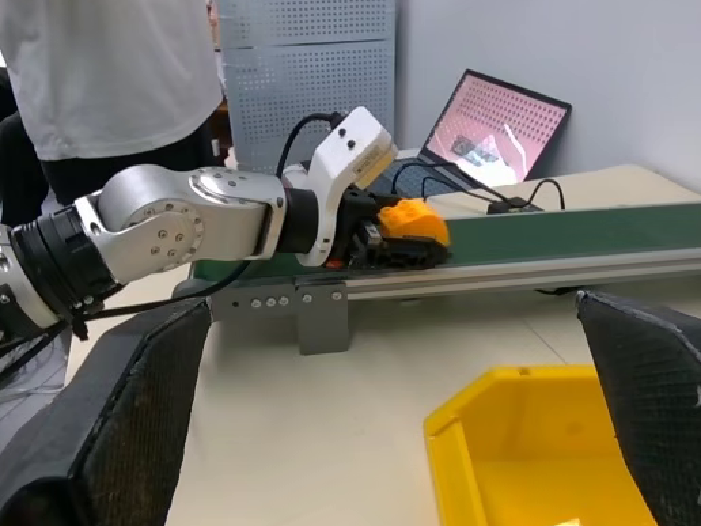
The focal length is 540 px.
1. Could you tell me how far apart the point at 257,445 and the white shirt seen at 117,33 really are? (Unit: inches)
Roughly 30.6 inches.
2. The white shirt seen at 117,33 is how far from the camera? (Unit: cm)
About 87.0 centimetres.
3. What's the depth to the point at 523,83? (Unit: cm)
Roughly 102.8 centimetres from the viewpoint.
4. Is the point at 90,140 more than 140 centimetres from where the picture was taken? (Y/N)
N
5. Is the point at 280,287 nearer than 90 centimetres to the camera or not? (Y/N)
Y
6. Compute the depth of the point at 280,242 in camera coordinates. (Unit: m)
0.388 metres or so.
